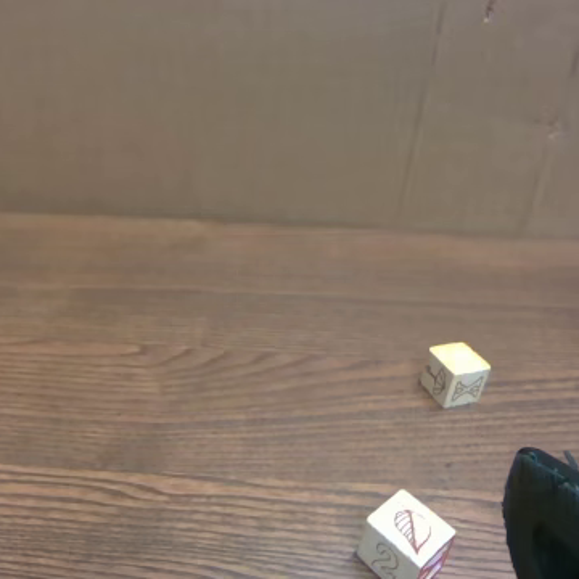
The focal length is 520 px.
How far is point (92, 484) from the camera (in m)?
0.29
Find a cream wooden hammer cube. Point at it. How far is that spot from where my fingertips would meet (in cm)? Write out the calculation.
Where the fingertips would meet: at (220, 475), depth ≈ 9.5 cm
Cream wooden hammer cube: at (454, 378), depth ≈ 34.0 cm
Forward = object depth − fingertip depth = 34.0 − 9.5 = 24.5 cm
Right of the fingertips ≈ 15.0 cm
Down from the fingertips ≈ 2.4 cm
Distance = √(forward² + right² + down²) = √(24.5² + 15.0² + 2.4²) = 28.8 cm
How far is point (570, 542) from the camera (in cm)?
7.2
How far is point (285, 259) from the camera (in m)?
0.54
